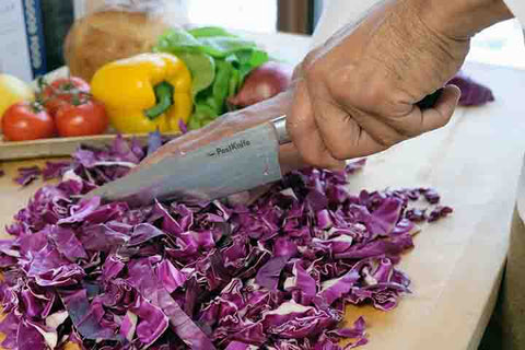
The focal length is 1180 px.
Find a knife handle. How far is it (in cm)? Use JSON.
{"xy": [287, 139], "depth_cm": 93.7}
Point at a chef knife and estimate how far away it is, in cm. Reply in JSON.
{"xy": [211, 168], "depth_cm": 96.7}
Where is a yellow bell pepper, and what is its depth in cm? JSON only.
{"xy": [144, 93], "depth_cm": 120.3}
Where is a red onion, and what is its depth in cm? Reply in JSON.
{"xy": [263, 84], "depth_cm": 117.0}
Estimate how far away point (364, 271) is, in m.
0.94
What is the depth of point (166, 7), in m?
1.33
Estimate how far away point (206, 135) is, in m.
1.00
